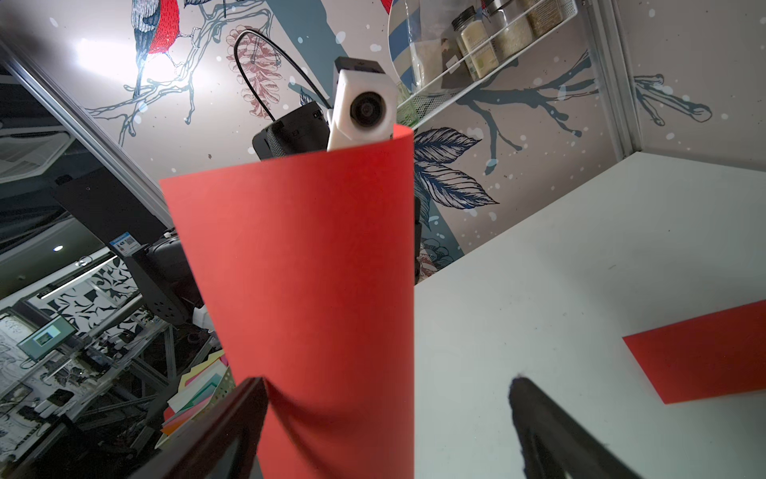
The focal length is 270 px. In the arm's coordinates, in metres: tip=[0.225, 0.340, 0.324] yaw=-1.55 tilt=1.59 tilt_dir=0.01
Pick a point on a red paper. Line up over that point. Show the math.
Red paper: at (700, 358)
Going straight down, the gripper lands at: (386, 390)
Error right in the picture ≈ 0.223 m
Error up in the picture ≈ 0.152 m
Picture right, in the arm's axes = (cos(yaw), sin(yaw)) = (cos(-1.55), sin(-1.55)) = (0.021, -1.000)
Picture up, in the arm's axes = (-sin(yaw), cos(yaw)) = (1.000, 0.021)
Move = error right × picture right + error up × picture up = 0.223 × (0.021, -1.000) + 0.152 × (1.000, 0.021) = (0.157, -0.220) m
Goal = tip + move = (0.225, 0.340) + (0.157, -0.220) = (0.382, 0.120) m
Distance to move = √(0.157² + (-0.220)²) = 0.270 m
Lined up before moving (within 0.02 m)? 0.270 ≥ 0.02, so no
